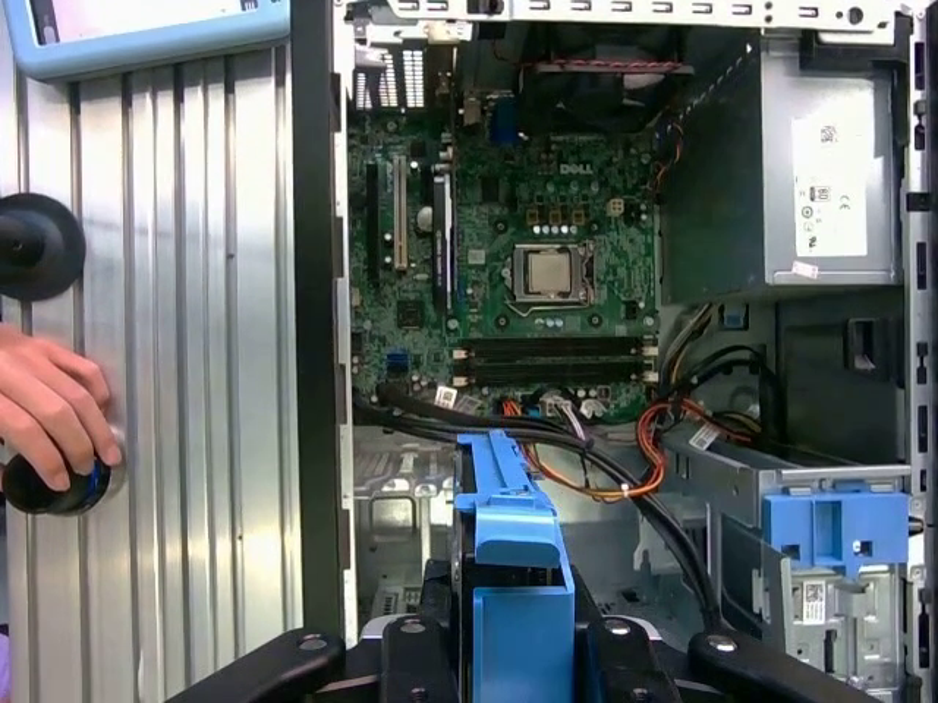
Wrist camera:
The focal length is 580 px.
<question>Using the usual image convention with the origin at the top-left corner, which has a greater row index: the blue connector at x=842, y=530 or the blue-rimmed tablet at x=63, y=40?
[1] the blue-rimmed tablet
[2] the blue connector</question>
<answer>[2]</answer>
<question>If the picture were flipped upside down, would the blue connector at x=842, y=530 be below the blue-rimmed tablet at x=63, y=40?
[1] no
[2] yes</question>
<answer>[1]</answer>
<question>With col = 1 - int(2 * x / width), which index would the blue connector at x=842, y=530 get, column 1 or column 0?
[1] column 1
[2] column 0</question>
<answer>[2]</answer>
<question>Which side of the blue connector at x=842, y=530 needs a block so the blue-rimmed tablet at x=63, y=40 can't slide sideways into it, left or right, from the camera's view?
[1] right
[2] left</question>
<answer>[2]</answer>
